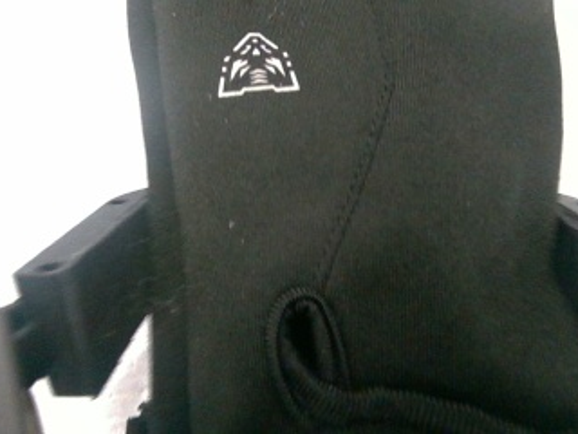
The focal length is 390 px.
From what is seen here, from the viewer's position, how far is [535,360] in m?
0.075

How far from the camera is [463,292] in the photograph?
0.076 metres

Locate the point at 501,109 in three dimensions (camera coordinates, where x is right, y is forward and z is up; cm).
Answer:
(4.6, 8.1, 2.3)

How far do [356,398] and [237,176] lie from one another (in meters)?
0.050

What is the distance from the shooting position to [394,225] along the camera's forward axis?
78mm

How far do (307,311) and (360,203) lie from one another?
0.024 meters

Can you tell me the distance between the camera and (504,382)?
75mm

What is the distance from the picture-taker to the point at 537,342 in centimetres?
7.6

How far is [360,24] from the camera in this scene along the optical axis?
0.271 ft

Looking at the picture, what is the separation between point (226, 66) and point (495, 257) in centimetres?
6.9

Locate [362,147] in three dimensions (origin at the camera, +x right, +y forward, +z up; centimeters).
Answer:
(1.5, 7.9, 1.4)

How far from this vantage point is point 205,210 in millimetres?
82

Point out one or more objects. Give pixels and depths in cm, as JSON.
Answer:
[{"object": "black glove", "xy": [371, 181], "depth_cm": 7.9}]

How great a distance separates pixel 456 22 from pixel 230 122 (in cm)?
5.3

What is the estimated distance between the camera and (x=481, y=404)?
75 millimetres
